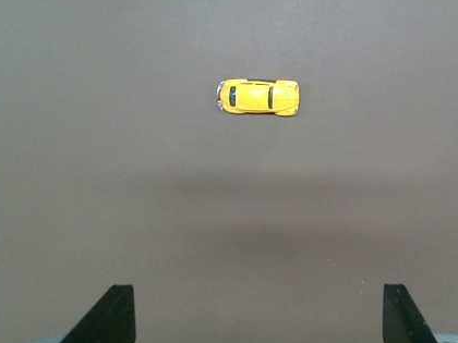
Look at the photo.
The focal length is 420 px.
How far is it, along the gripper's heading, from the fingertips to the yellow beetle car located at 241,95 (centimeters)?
Approximately 39.2 centimeters

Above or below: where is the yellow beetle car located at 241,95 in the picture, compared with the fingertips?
Above

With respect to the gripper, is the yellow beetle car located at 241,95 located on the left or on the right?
Left

